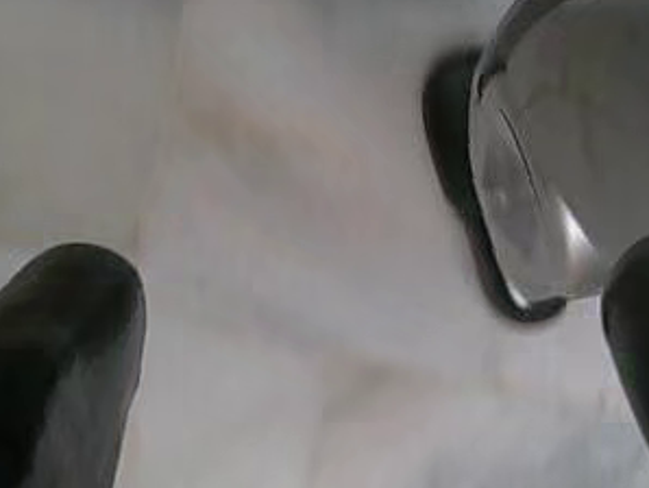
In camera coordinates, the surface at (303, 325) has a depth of 0.623 meters.
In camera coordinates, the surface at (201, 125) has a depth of 0.592 meters.
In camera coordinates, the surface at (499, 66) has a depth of 0.278 meters.
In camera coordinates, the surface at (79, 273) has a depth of 0.091 meters.
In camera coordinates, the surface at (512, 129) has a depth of 0.224 meters.
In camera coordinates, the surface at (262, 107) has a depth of 0.586 meters.
